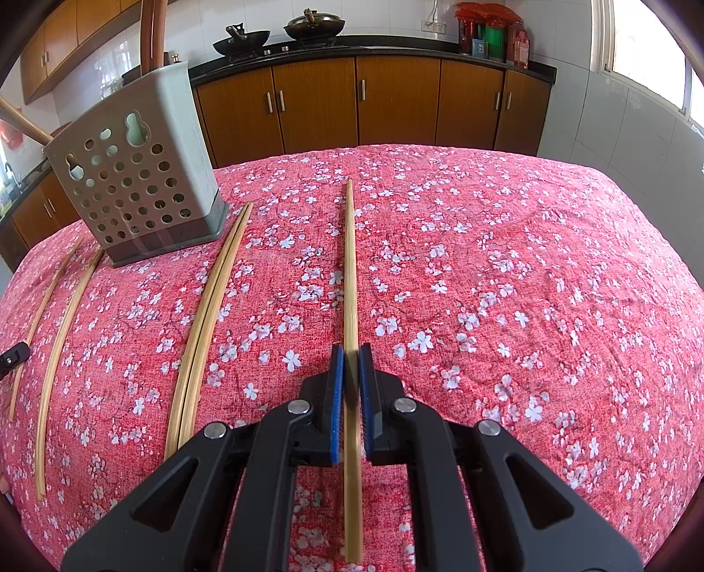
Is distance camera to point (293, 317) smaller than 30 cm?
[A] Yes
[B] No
[A]

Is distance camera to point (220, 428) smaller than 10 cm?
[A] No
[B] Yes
[B]

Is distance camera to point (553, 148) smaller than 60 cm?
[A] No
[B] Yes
[A]

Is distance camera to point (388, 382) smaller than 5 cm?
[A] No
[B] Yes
[A]

